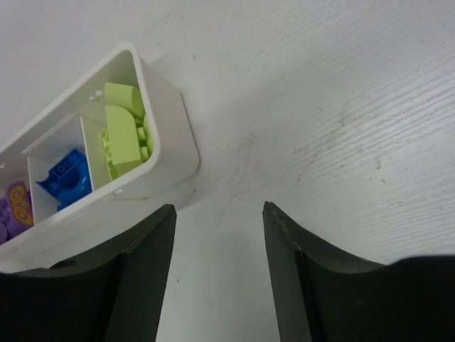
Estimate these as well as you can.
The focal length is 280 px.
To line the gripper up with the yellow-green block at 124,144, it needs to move 6.7 centimetres to the left.
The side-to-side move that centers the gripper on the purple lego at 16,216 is 20.7 centimetres to the left.
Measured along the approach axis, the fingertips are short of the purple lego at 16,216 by 6.5 centimetres.
